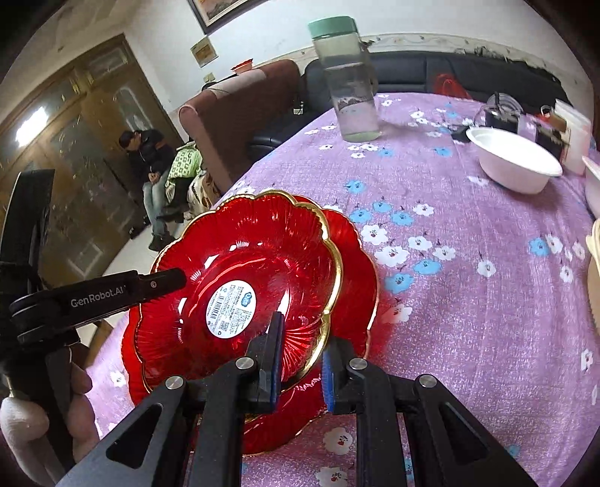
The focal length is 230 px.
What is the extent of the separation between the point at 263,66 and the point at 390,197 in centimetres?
159.0

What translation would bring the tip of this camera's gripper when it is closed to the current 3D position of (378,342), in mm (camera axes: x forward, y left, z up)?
(7, -52, -18)

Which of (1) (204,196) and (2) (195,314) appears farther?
(1) (204,196)

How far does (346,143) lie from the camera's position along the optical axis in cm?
32.3

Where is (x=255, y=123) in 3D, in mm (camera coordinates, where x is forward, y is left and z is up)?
(1209, 249, 824)

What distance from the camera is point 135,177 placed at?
2.273m

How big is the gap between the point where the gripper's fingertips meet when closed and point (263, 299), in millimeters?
35

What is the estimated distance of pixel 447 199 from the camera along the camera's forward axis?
0.192m

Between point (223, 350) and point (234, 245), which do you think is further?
point (234, 245)

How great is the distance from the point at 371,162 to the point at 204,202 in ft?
4.866

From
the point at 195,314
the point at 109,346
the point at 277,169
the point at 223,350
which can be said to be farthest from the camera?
the point at 277,169

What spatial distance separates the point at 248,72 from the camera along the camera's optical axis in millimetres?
1062

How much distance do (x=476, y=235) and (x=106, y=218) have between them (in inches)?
124.69

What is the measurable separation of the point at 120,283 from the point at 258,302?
0.295 ft

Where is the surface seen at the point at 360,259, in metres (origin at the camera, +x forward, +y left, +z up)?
(0.124, -0.035, 0.000)

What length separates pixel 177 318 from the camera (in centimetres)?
16.3

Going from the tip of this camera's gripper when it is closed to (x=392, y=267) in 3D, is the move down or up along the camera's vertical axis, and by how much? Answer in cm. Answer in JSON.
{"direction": "up", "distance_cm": 2.9}

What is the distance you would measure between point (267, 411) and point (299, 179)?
10.71 inches

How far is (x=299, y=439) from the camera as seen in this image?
0.357 feet

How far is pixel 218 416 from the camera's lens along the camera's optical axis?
49 millimetres

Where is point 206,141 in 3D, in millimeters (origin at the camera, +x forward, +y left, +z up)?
(1063, 490, 634)

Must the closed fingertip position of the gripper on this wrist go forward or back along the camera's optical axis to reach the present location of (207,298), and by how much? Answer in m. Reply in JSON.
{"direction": "forward", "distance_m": 0.040}

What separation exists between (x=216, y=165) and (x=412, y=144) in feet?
3.871

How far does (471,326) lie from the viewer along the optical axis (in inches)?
4.64

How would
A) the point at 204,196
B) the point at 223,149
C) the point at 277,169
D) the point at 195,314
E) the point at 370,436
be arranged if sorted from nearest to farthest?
1. the point at 370,436
2. the point at 195,314
3. the point at 277,169
4. the point at 223,149
5. the point at 204,196

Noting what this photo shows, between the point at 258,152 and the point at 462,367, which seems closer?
the point at 462,367

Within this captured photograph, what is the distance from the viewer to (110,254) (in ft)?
7.202
